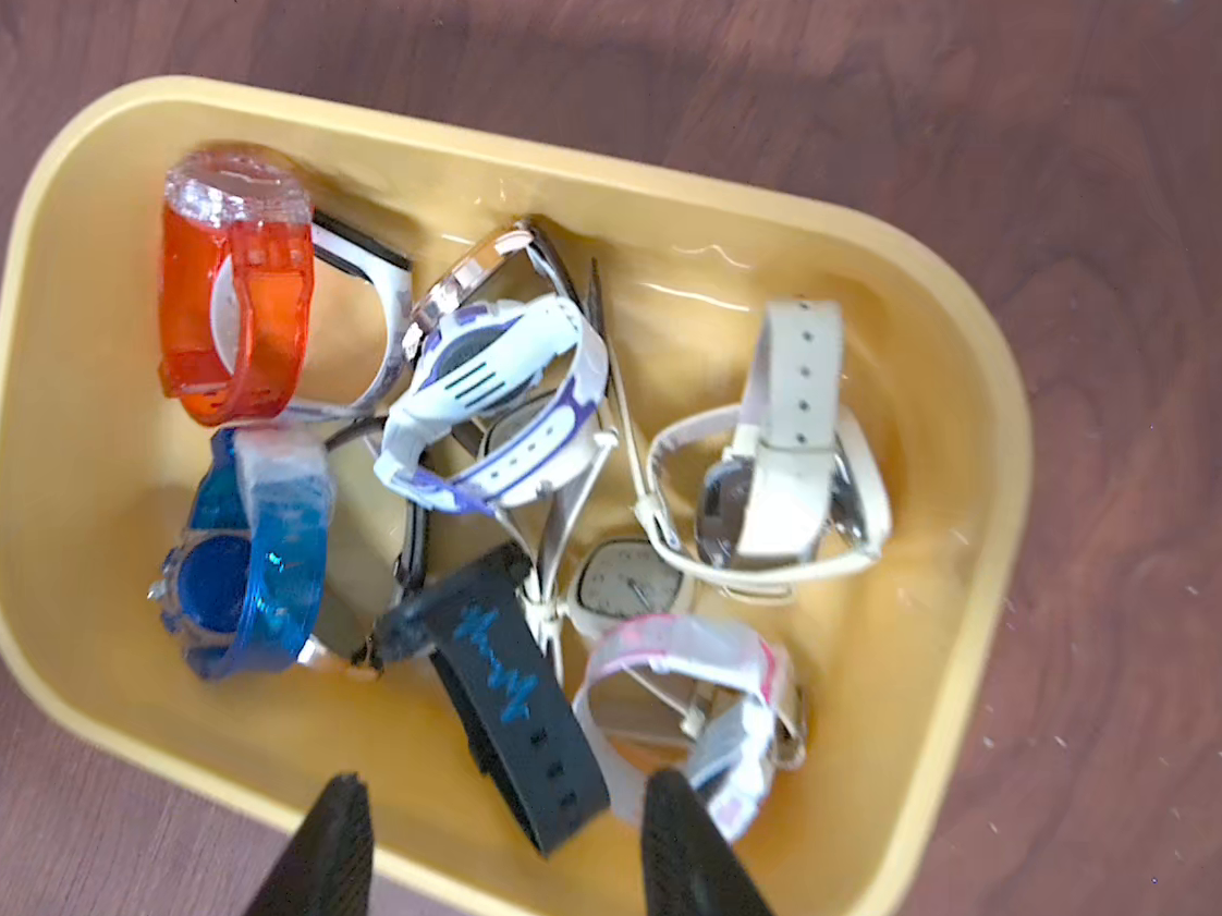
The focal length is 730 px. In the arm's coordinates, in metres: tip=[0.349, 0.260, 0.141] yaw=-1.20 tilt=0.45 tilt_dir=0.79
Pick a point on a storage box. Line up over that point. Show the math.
Storage box: pixel (94, 452)
Going straight down, the gripper lands at: (601, 577)
Gap right in the picture ≈ -0.156 m
Gap up in the picture ≈ 0.029 m
Picture right, in the arm's axes = (cos(yaw), sin(yaw)) = (cos(-1.20), sin(-1.20)) = (0.362, -0.932)
Picture up, in the arm's axes = (-sin(yaw), cos(yaw)) = (0.932, 0.362)
Move = gap right · picture right + gap up · picture up = -0.156 · (0.362, -0.932) + 0.029 · (0.932, 0.362) = (-0.029, 0.156) m
New position = tip + move = (0.349, 0.260) + (-0.029, 0.156) = (0.320, 0.416) m
Length of the move = √((-0.029)² + 0.156²) = 0.159 m
Lined up before the move (within 0.02 m)? 0.159 ≥ 0.02, so no
